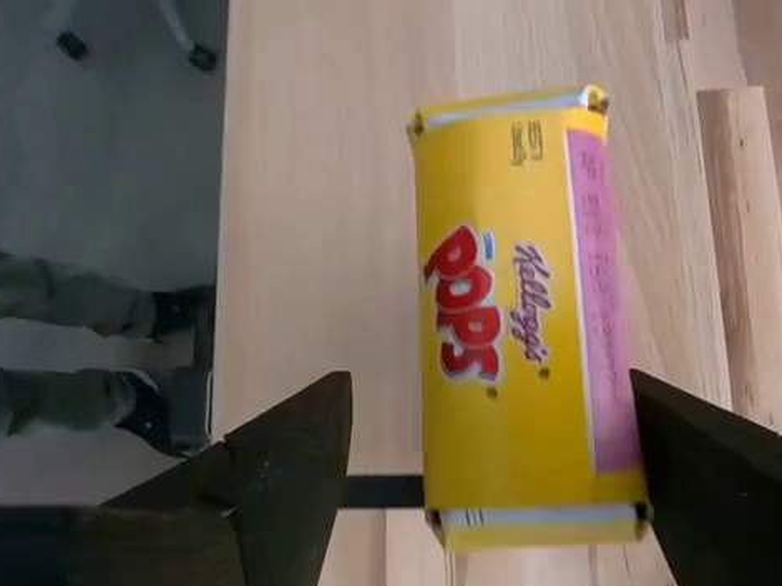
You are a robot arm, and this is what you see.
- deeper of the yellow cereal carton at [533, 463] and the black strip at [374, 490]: The black strip
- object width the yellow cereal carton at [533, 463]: 3.3 cm
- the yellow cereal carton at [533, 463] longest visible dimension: 7.3 cm
